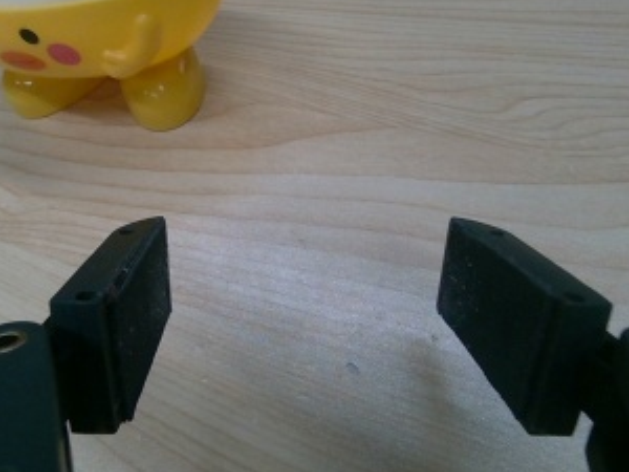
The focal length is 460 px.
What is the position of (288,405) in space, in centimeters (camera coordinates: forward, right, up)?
(11.5, -0.7, -4.3)

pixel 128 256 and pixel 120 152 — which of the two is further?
pixel 120 152

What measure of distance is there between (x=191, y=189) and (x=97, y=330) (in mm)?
95

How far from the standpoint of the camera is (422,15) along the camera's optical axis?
0.200 metres

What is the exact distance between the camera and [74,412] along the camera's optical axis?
0.225 ft

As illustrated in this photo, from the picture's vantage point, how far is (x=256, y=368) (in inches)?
4.75

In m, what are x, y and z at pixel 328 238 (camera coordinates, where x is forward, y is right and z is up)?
(0.141, 0.004, -0.001)

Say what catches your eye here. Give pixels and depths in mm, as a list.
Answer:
- cup [66, 45]: 132 mm

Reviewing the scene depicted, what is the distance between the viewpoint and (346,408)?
4.51 inches

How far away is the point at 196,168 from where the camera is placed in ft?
0.524

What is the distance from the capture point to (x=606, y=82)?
0.170 m

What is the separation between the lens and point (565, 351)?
0.073 meters

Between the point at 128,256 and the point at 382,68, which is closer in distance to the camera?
the point at 128,256

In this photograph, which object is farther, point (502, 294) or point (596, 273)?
point (596, 273)

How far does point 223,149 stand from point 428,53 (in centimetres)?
9.1

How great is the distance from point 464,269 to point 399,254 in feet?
0.139

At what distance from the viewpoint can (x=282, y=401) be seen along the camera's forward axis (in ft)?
0.380

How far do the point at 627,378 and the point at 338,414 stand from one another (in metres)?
0.066
